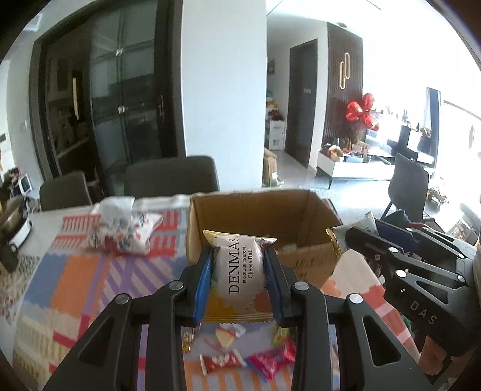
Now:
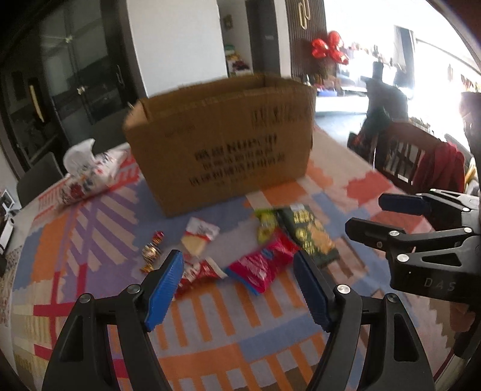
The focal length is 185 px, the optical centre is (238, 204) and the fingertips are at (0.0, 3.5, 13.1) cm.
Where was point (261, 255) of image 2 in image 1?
[274, 359]
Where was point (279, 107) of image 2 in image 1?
[316, 257]
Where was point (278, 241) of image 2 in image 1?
[287, 348]
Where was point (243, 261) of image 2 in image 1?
[260, 358]
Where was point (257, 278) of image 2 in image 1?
[268, 371]
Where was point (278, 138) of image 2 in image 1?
[308, 273]
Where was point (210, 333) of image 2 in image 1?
out of view
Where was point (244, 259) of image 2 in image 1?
[261, 357]
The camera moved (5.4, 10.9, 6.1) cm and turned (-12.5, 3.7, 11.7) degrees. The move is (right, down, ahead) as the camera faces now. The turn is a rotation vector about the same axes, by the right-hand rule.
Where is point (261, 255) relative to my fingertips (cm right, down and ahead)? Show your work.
In image 1: (274, 359)
Lens distortion: too large to triangulate
Depth by eye ≈ 17.3 cm
Right of the camera ≈ 2.3 cm
Down from the camera ≈ 4.9 cm
Offset = (right, down, depth) − fingertips = (2.3, 4.9, 17.3) − (0.0, 3.5, 13.1) = (2.3, 1.4, 4.2) cm
Between the fingers? no
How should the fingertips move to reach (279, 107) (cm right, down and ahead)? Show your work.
In image 1: (316, 257)
Lens distortion: too large to triangulate
Depth by eye ≈ 18.3 cm
Right of the camera ≈ 4.6 cm
Down from the camera ≈ -10.9 cm
Offset = (right, down, depth) − fingertips = (4.6, -10.9, 18.3) − (0.0, 3.5, 13.1) = (4.6, -14.4, 5.2) cm
Between the fingers? no
